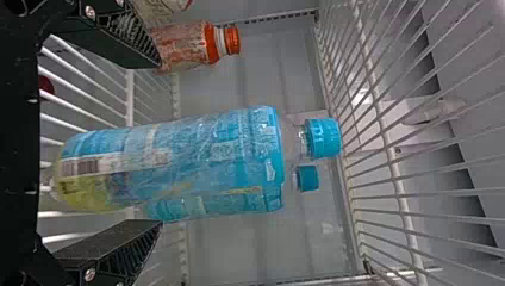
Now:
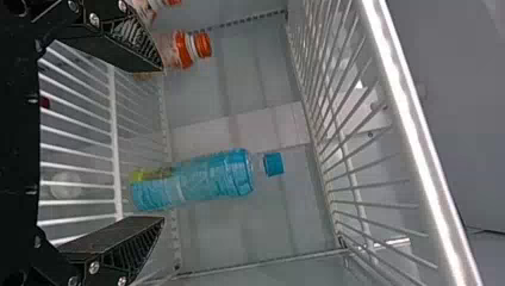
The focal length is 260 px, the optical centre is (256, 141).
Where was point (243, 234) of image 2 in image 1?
[257, 250]
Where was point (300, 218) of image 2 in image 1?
[320, 237]
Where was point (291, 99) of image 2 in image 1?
[315, 108]
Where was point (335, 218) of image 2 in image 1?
[360, 239]
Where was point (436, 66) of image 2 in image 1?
[483, 82]
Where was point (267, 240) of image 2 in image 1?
[283, 258]
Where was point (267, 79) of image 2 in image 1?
[291, 83]
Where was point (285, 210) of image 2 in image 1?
[304, 227]
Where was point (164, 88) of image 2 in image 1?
[179, 85]
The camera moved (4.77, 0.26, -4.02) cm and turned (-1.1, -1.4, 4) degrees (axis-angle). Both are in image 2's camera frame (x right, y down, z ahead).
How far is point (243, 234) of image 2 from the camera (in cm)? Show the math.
Match in image 1: (257, 250)
Lens distortion: small
Corrected for the turn = (257, 250) rotated by (1.1, 1.4, -4) degrees = (271, 244)
Shift in x = 271 - 243 = 28 px
Pixels from centre = 271 - 256 = 15 px
Depth = (focal length * move right - pixels from centre * move ahead) / shift = (260 * 4.77 - 15 * (-4.02)) / 28 = (1240.2 - (-60.3)) / 28 = 1300.5 / 28 = 46.4 cm
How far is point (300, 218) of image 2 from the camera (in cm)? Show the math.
Match in image 1: (320, 237)
Lens distortion: small
Corrected for the turn = (320, 237) rotated by (1.1, 1.4, -4) degrees = (333, 227)
Shift in x = 333 - 300 = 33 px
Pixels from centre = 333 - 256 = 77 px
Depth = (focal length * move right - pixels from centre * move ahead) / shift = (260 * 4.77 - 77 * (-4.02)) / 33 = (1240.2 - (-309.54)) / 33 = 1549.74 / 33 = 47.0 cm
